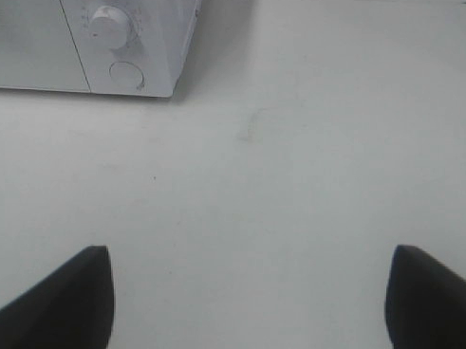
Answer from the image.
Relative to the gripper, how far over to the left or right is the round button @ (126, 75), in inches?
4.8 left
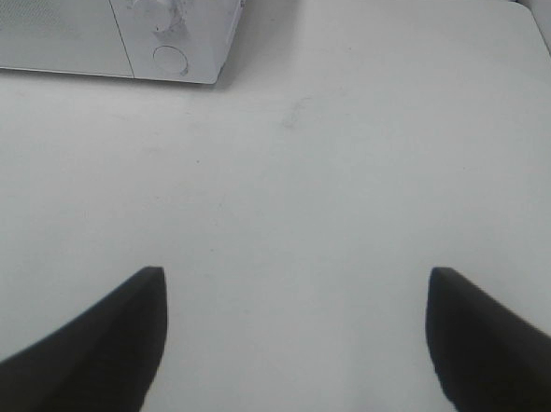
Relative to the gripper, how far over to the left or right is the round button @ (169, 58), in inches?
5.1 left
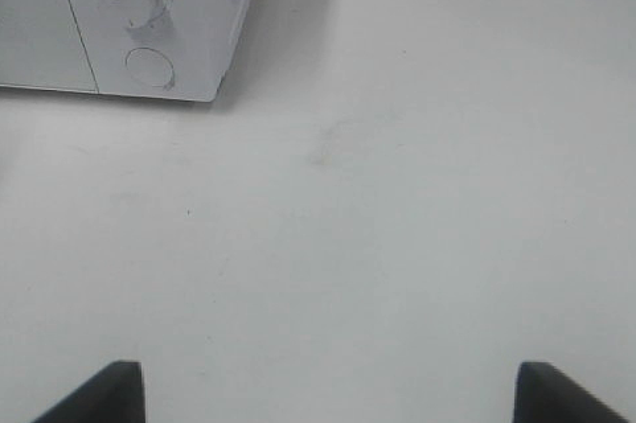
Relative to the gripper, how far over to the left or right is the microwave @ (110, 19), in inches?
5.8 left
